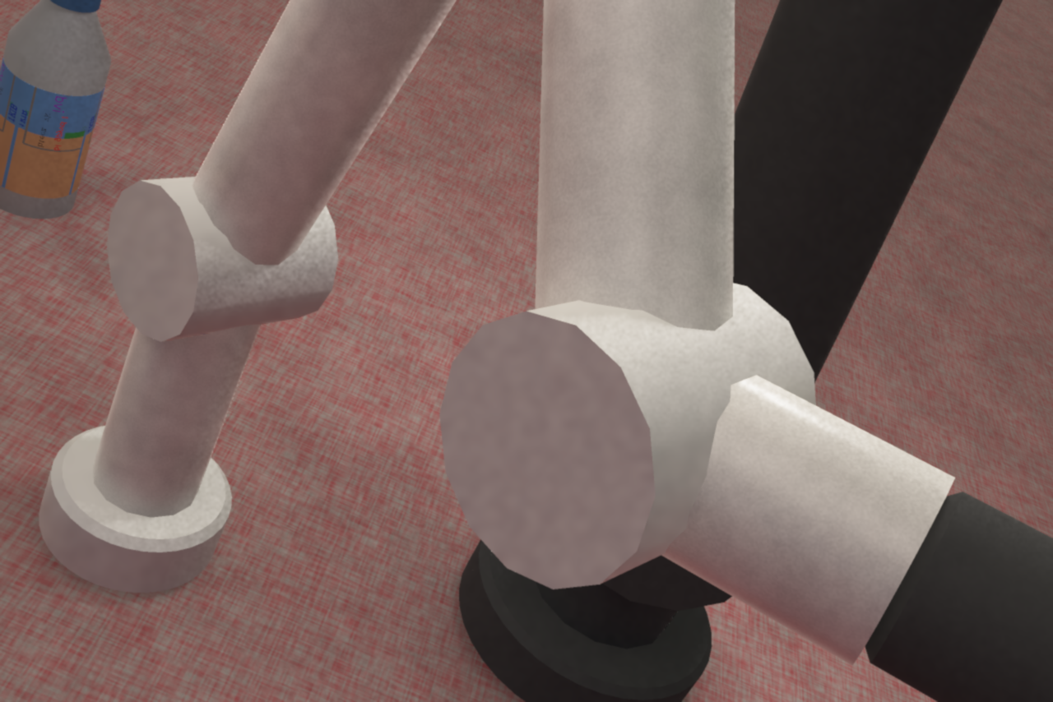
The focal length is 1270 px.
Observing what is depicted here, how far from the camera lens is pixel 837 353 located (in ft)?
3.49

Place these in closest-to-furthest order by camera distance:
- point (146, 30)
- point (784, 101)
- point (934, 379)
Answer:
point (784, 101) → point (146, 30) → point (934, 379)

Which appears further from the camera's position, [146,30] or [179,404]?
[146,30]

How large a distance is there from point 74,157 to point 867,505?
60.5 centimetres

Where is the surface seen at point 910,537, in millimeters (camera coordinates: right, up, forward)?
(79, -38, 261)

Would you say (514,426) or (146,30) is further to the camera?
(146,30)

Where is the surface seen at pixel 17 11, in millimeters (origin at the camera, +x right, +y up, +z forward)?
(-379, 252, 945)

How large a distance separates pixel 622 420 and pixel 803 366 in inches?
2.54

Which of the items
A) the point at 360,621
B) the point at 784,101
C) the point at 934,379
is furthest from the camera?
the point at 934,379

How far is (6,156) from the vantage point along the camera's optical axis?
28.84 inches

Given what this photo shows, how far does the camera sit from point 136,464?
54.6cm

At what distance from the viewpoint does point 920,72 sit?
1.527 ft

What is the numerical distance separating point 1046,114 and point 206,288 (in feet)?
6.30

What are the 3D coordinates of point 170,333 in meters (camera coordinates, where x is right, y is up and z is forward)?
(-0.137, 0.007, 0.487)

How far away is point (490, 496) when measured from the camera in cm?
29.1

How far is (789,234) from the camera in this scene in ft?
1.64

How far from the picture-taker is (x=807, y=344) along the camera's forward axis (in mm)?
528

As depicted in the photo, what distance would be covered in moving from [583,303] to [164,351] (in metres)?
0.28

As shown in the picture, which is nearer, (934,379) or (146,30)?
(146,30)

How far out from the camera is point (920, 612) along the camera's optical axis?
26.1 cm

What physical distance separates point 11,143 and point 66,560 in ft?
0.93

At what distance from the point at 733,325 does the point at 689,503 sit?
46mm

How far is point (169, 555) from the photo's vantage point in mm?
560
